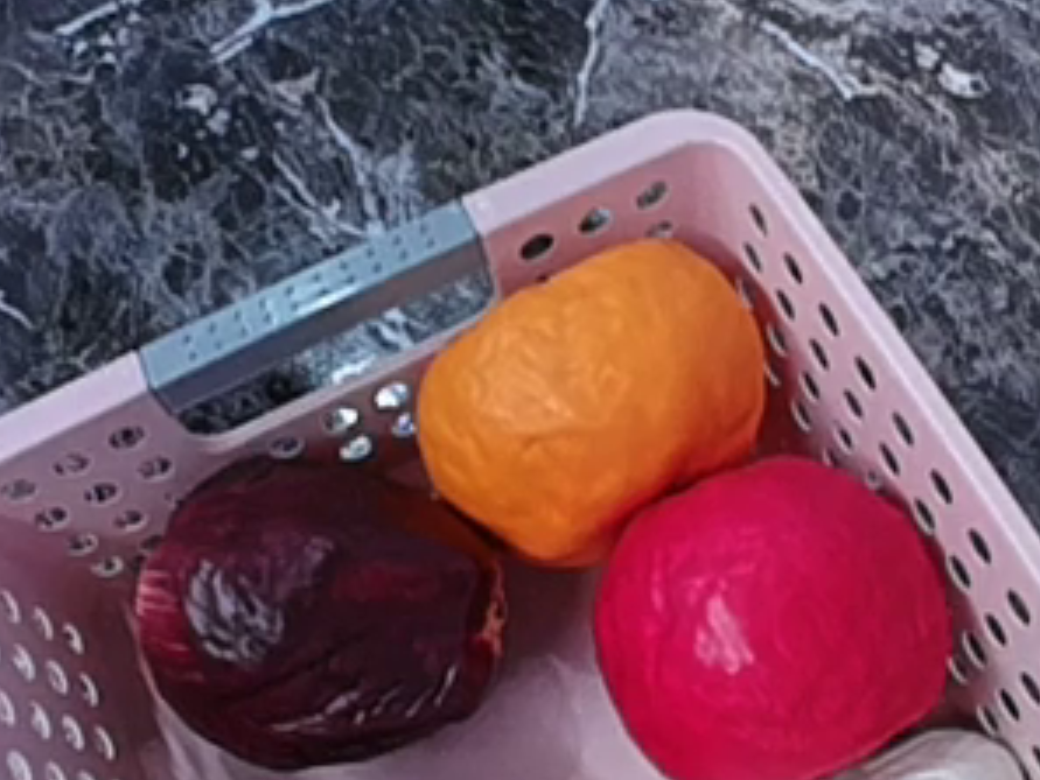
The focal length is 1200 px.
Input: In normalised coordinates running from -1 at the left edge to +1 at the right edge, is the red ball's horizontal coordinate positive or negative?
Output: Positive
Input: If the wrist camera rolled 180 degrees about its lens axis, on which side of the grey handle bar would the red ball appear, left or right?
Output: Left
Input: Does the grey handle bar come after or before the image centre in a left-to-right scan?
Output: Before
